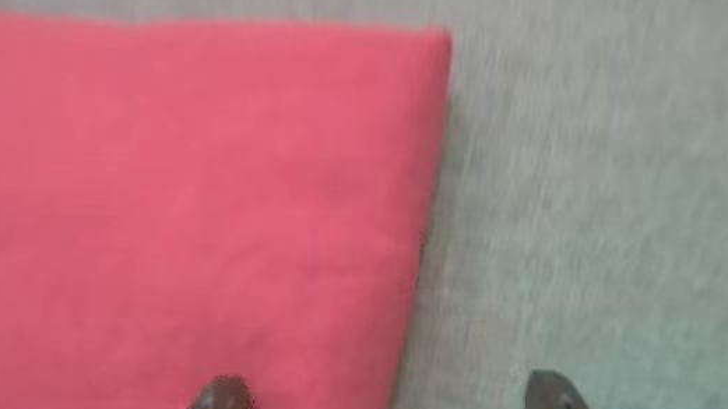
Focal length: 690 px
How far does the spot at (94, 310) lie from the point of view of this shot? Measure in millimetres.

120 mm

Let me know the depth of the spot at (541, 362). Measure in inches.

4.5 in

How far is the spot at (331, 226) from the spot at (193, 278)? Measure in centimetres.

2.6 cm

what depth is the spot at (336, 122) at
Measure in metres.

0.131 m

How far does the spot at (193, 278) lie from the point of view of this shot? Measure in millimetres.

120 mm

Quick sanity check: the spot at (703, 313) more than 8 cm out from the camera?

yes

